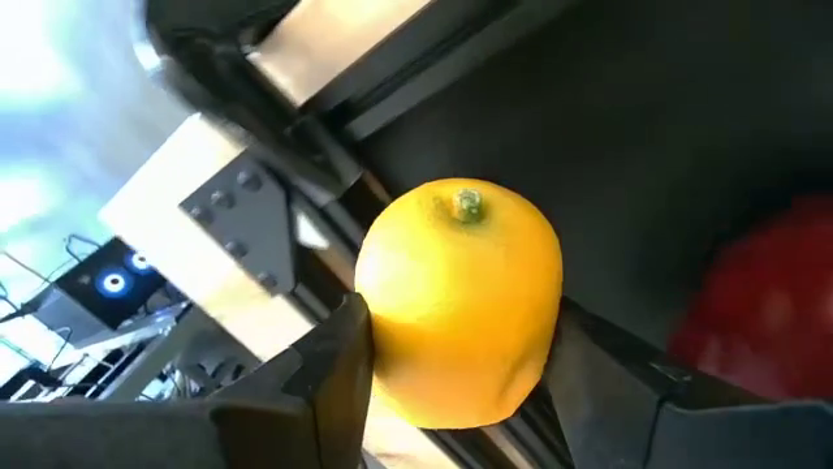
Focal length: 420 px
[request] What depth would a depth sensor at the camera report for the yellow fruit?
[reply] 8.7cm
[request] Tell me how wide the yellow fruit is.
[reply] 4.2cm
